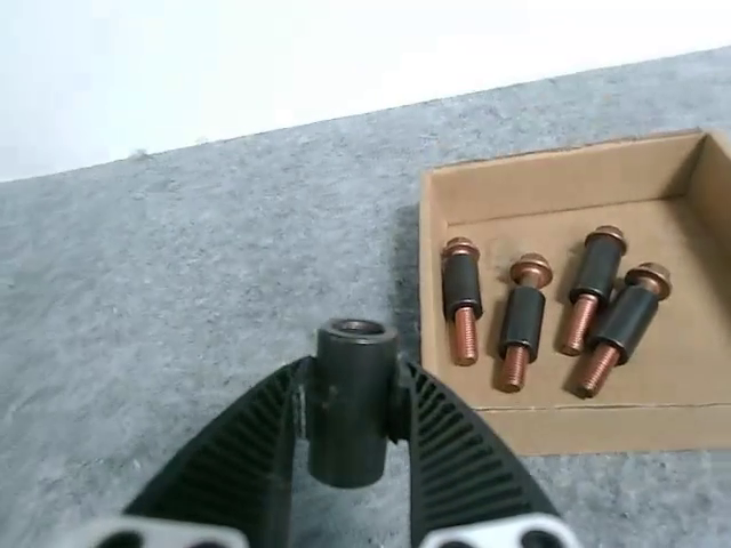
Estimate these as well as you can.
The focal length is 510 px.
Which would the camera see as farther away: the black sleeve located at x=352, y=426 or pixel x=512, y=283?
Pixel x=512, y=283.
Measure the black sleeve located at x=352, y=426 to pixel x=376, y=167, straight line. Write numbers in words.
Twenty-eight centimetres.
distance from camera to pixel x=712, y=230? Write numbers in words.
Twenty-six centimetres.
